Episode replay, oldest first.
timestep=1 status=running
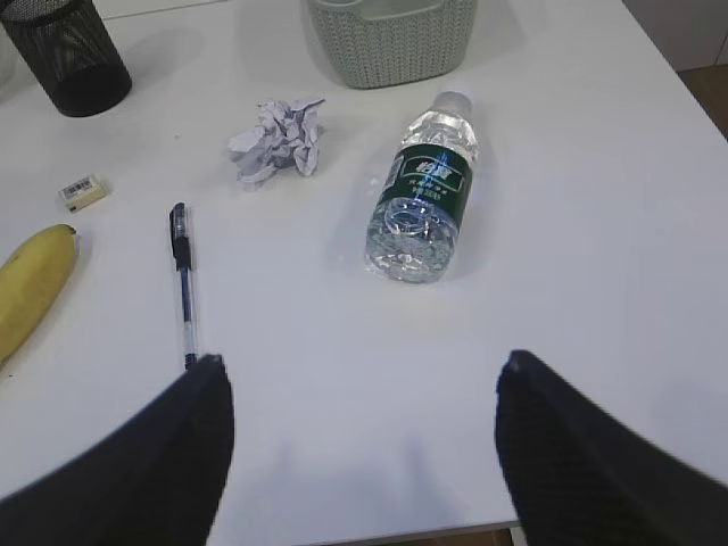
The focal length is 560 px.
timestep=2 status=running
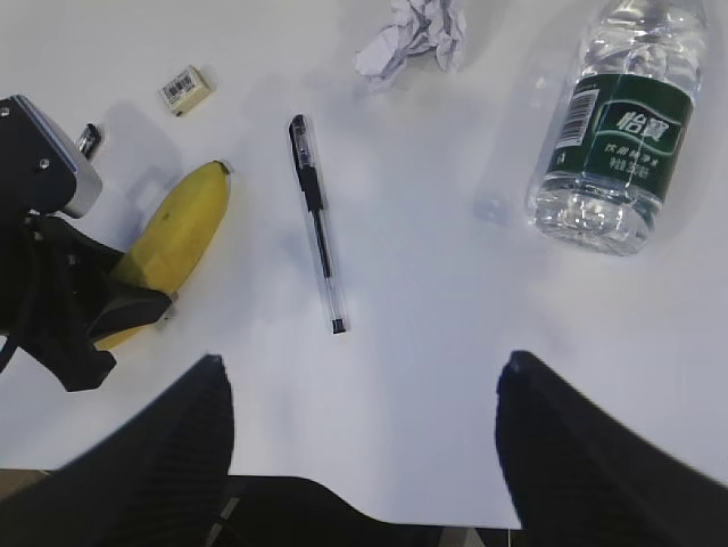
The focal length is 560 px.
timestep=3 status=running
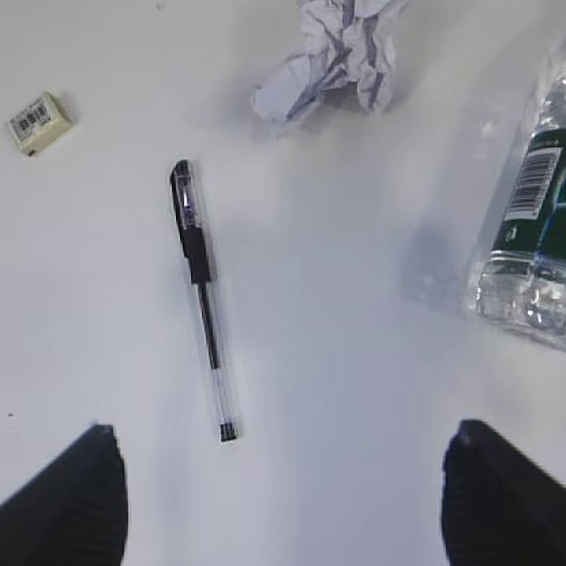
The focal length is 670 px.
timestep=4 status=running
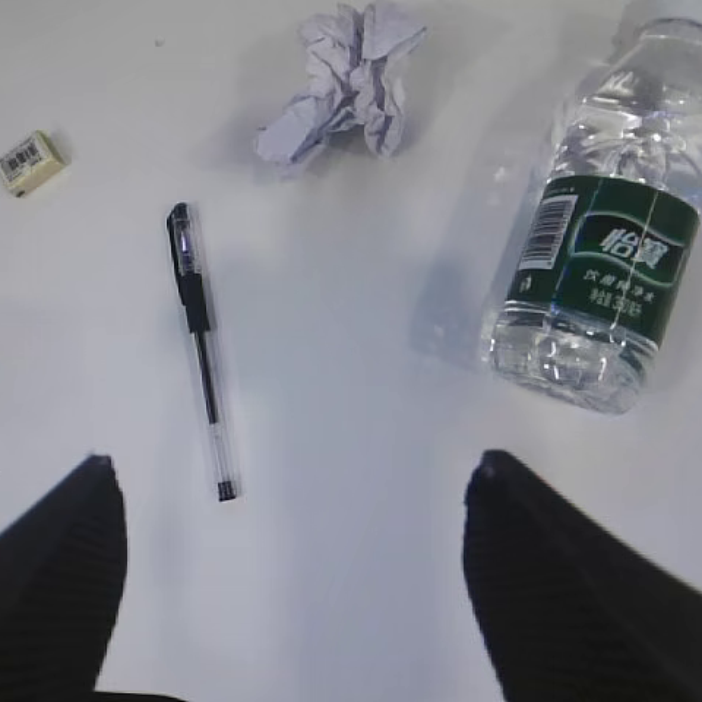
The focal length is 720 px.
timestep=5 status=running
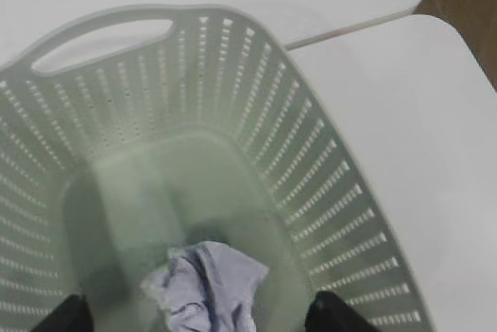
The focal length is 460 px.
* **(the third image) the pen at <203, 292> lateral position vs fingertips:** left 0.04 m
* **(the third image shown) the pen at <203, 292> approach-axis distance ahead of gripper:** 0.23 m
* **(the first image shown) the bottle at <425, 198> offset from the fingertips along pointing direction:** 0.24 m
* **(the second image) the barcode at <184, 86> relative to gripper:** left 0.12 m, up 0.01 m and forward 0.32 m
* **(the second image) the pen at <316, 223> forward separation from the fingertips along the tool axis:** 0.25 m
